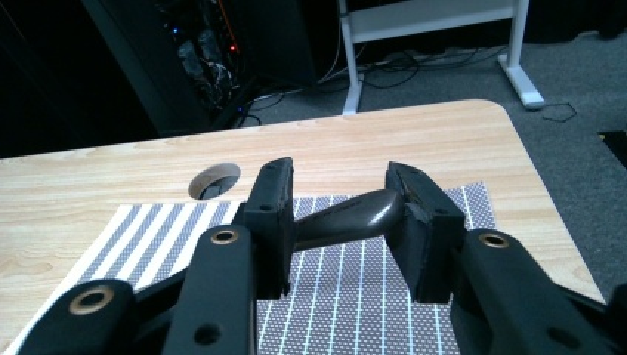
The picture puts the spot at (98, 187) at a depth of 33.8 cm.
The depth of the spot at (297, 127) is 32.6 cm.
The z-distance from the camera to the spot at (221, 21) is 171.9 cm.
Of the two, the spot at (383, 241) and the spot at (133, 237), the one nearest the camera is the spot at (383, 241).
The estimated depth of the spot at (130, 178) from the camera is 33.5 cm.
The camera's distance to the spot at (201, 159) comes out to 32.8 cm.
